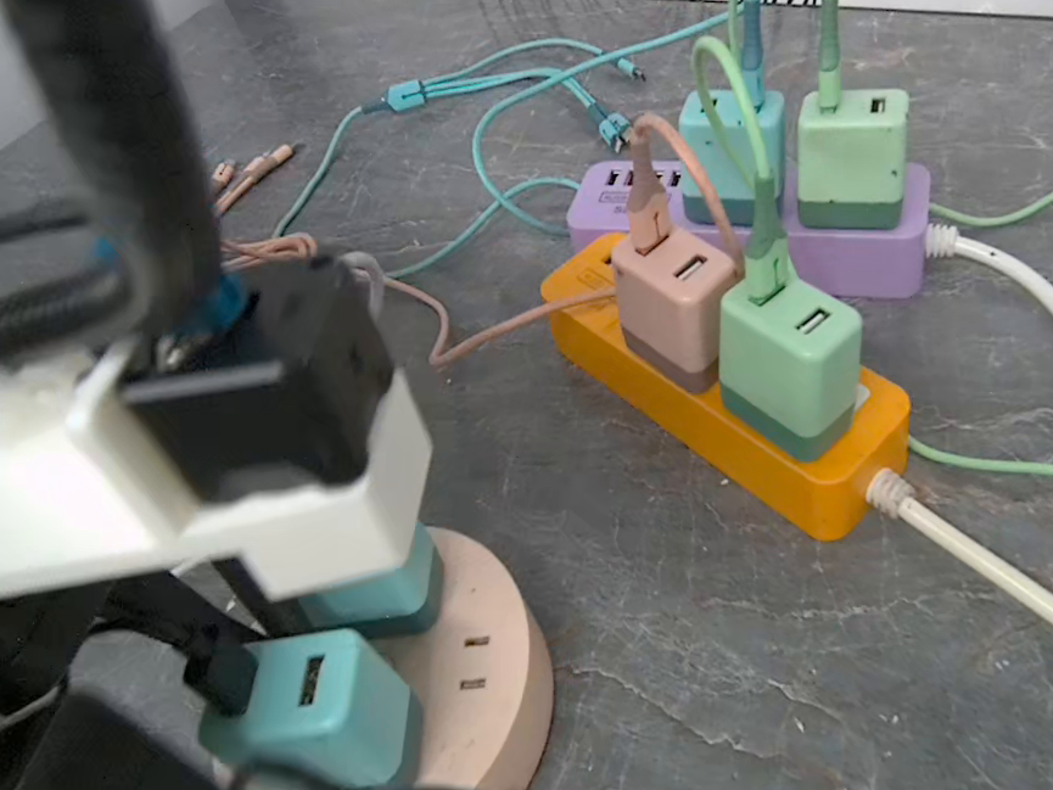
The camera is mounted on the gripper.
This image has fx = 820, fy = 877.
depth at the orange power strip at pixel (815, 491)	26.6 centimeters
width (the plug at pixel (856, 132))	4.1 centimeters
